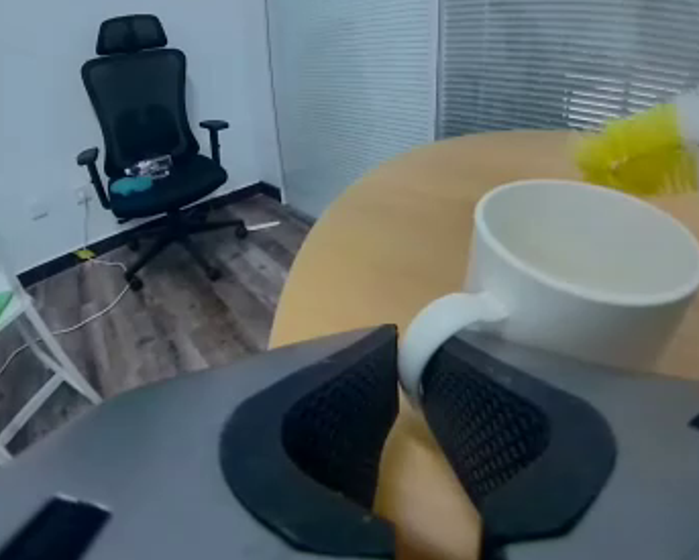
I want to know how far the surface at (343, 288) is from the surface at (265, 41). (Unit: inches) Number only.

68.5

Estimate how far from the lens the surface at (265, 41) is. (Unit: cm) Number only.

132.8

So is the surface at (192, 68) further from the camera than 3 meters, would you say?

Nope.

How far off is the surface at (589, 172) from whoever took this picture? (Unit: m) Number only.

0.163

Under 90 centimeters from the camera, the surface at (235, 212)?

Nope.

